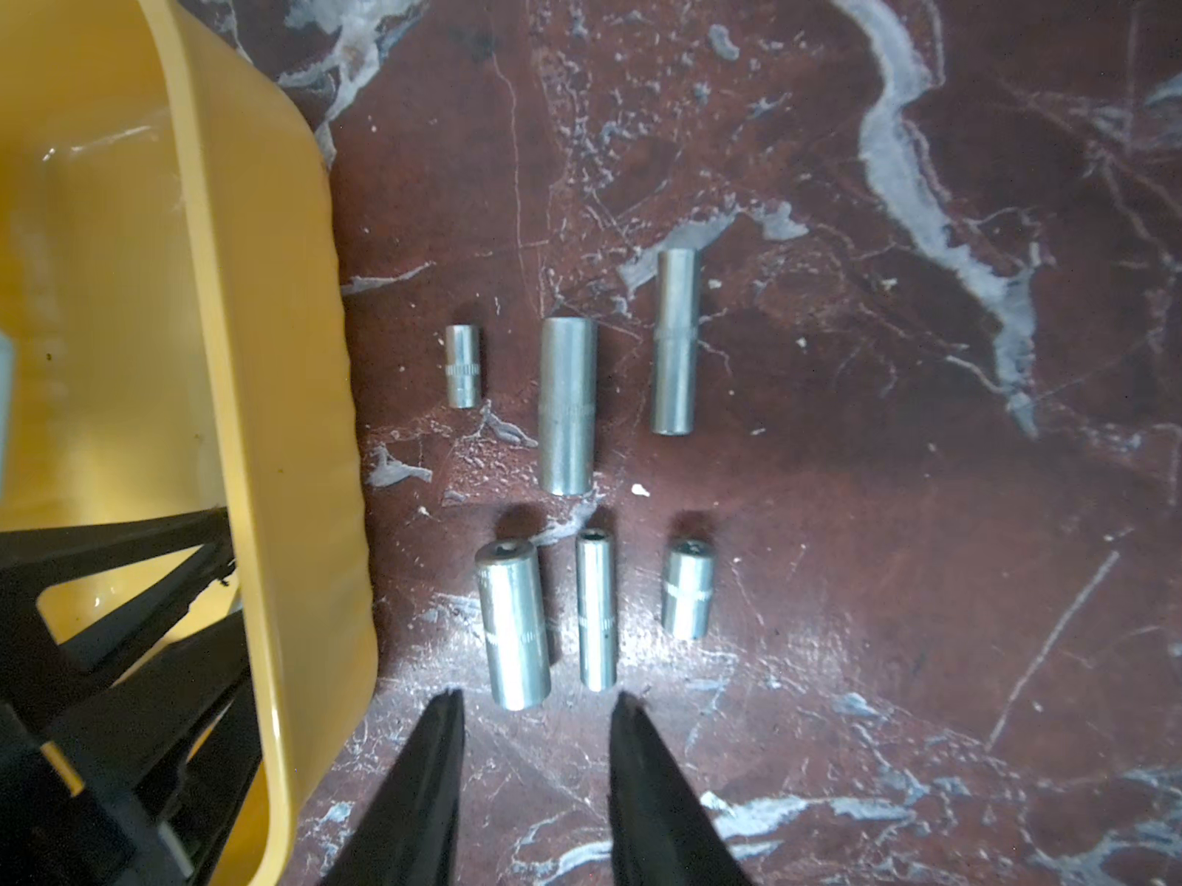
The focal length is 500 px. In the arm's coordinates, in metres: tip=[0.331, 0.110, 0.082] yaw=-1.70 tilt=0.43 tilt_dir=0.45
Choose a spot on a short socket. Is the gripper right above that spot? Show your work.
Short socket: at (461, 337)
Spot straight below the gripper: (583, 586)
Gap right in the image: about -0.039 m
Gap up in the image: about 0.072 m
Image right, in the arm's axes = (cos(yaw), sin(yaw)) = (cos(-1.70), sin(-1.70)) = (-0.129, -0.992)
Image up, in the arm's axes = (-sin(yaw), cos(yaw)) = (0.992, -0.129)
Move = gap right * image right + gap up * image up = -0.039 * (-0.129, -0.992) + 0.072 * (0.992, -0.129) = (0.076, 0.029) m
New position = tip + move = (0.331, 0.110) + (0.076, 0.029) = (0.407, 0.139) m
Distance to move = sqrt(0.076^2 + 0.029^2) = 0.081 m
Lined up (within 0.02 m)? 0.081 >= 0.02, so no
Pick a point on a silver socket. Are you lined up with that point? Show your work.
Silver socket: at (505, 561)
Spot straight below the gripper: (583, 586)
Gap right in the image: about -0.023 m
Gap up in the image: about 0.008 m
Image right, in the arm's axes = (cos(yaw), sin(yaw)) = (cos(-1.70), sin(-1.70)) = (-0.129, -0.992)
Image up, in the arm's axes = (-sin(yaw), cos(yaw)) = (0.992, -0.129)
Move = gap right * image right + gap up * image up = -0.023 * (-0.129, -0.992) + 0.008 * (0.992, -0.129) = (0.011, 0.022) m
New position = tip + move = (0.331, 0.110) + (0.011, 0.022) = (0.342, 0.132) m
Distance to move = sqrt(0.011^2 + 0.022^2) = 0.025 m
Lined up (within 0.02 m)? 0.025 >= 0.02, so no
